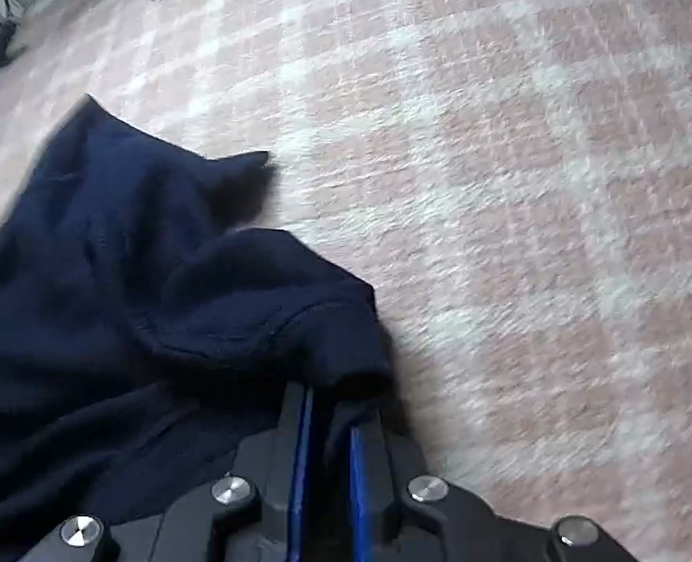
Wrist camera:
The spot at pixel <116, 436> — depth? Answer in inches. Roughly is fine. About 6 in
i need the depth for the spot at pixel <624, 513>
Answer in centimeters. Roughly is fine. About 11 cm
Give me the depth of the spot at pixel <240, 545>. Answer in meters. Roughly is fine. About 0.07 m
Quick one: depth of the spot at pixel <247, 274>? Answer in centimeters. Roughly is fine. About 14 cm
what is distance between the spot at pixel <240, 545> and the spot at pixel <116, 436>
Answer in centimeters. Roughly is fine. About 10 cm
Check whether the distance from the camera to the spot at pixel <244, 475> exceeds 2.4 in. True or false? True
